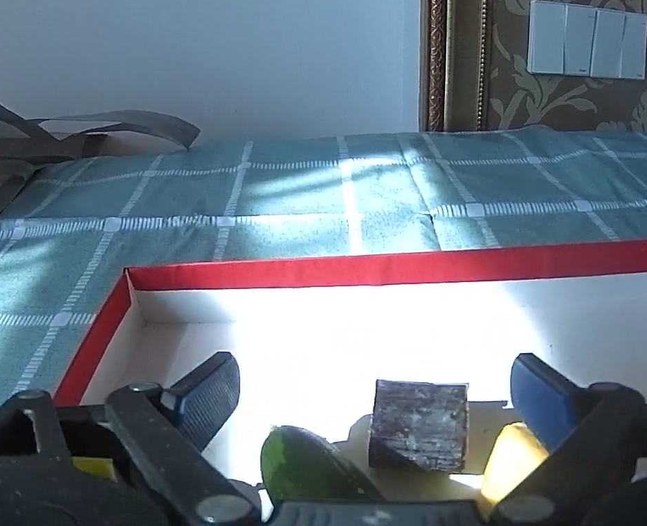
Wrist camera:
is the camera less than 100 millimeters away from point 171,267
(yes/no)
no
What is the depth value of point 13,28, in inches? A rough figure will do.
22 inches
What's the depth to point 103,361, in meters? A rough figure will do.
0.22 meters
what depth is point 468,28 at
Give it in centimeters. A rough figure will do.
52 centimeters
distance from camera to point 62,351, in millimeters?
254 millimeters
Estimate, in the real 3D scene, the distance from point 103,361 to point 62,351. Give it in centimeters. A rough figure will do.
5 centimeters
